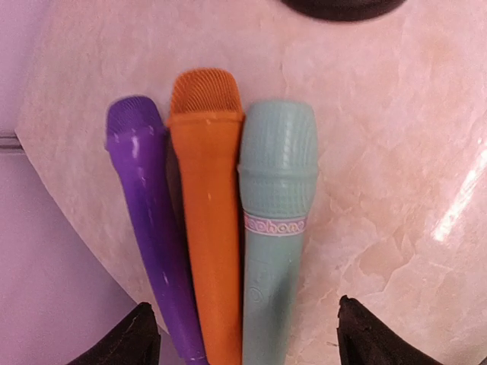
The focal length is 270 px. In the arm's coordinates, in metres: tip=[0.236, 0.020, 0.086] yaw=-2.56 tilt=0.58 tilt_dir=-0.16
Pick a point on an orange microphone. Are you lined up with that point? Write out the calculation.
Orange microphone: pixel (205, 123)
Spot straight below the gripper: (290, 265)
Gap right in the picture ≈ -0.042 m
Gap up in the picture ≈ 0.079 m
Picture right, in the arm's axes = (cos(yaw), sin(yaw)) = (cos(-2.56), sin(-2.56)) = (-0.836, -0.549)
Picture up, in the arm's axes = (-sin(yaw), cos(yaw)) = (0.549, -0.836)
Move = gap right * picture right + gap up * picture up = -0.042 * (-0.836, -0.549) + 0.079 * (0.549, -0.836) = (0.078, -0.043) m
Target = tip + move = (0.236, 0.020) + (0.078, -0.043) = (0.314, -0.023) m
Length of the move = sqrt(0.078^2 + (-0.043)^2) = 0.089 m
Lined up (within 0.02 m)? 0.089 >= 0.02, so no
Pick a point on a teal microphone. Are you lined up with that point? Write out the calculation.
Teal microphone: pixel (278, 167)
Spot straight below the gripper: (290, 265)
Gap right in the picture ≈ -0.003 m
Gap up in the picture ≈ 0.055 m
Picture right, in the arm's axes = (cos(yaw), sin(yaw)) = (cos(-2.56), sin(-2.56)) = (-0.836, -0.549)
Picture up, in the arm's axes = (-sin(yaw), cos(yaw)) = (0.549, -0.836)
Move = gap right * picture right + gap up * picture up = -0.003 * (-0.836, -0.549) + 0.055 * (0.549, -0.836) = (0.033, -0.044) m
Target = tip + move = (0.236, 0.020) + (0.033, -0.044) = (0.269, -0.024) m
Length of the move = sqrt(0.033^2 + (-0.044)^2) = 0.055 m
Lined up (within 0.02 m)? 0.055 >= 0.02, so no
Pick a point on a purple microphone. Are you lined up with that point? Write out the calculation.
Purple microphone: pixel (138, 133)
Spot straight below the gripper: (290, 265)
Gap right in the picture ≈ -0.100 m
Gap up in the picture ≈ 0.080 m
Picture right, in the arm's axes = (cos(yaw), sin(yaw)) = (cos(-2.56), sin(-2.56)) = (-0.836, -0.549)
Picture up, in the arm's axes = (-sin(yaw), cos(yaw)) = (0.549, -0.836)
Move = gap right * picture right + gap up * picture up = -0.100 * (-0.836, -0.549) + 0.080 * (0.549, -0.836) = (0.128, -0.012) m
Target = tip + move = (0.236, 0.020) + (0.128, -0.012) = (0.364, 0.008) m
Length of the move = sqrt(0.128^2 + (-0.012)^2) = 0.129 m
Lined up (within 0.02 m)? 0.129 >= 0.02, so no
